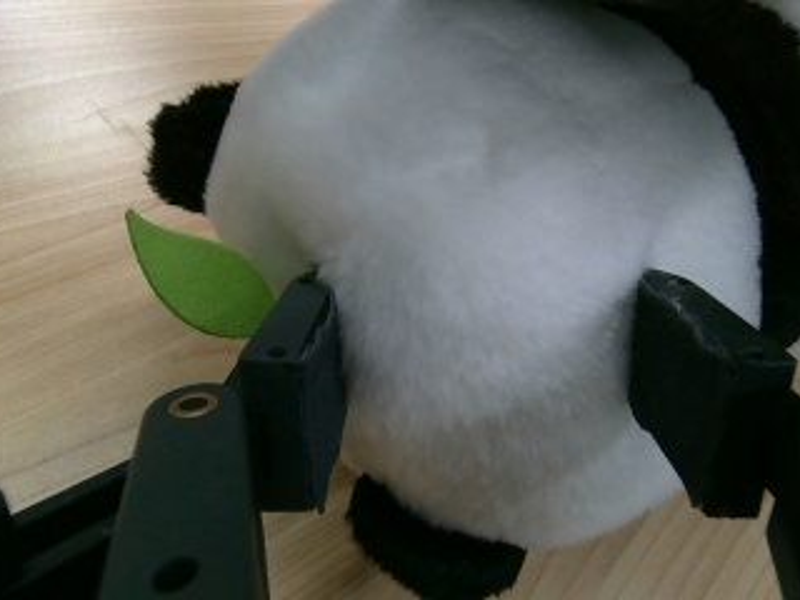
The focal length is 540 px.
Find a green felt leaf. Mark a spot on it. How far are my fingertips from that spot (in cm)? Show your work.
Where the fingertips would meet: pixel (480, 309), depth: about 11.2 cm
Green felt leaf: pixel (201, 276), depth: about 11.9 cm
Ahead = object depth - fingertip depth = 11.9 - 11.2 = 0.7 cm
Right of the fingertips: about -6.1 cm
Down from the fingertips: about -0.7 cm
Distance = sqrt(ahead^2 + right^2 + down^2) = sqrt(0.7^2 + (-6.1)^2 + (-0.7)^2) = 6.2 cm
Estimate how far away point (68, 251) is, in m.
0.165
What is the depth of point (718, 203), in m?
0.096
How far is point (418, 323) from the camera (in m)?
0.087
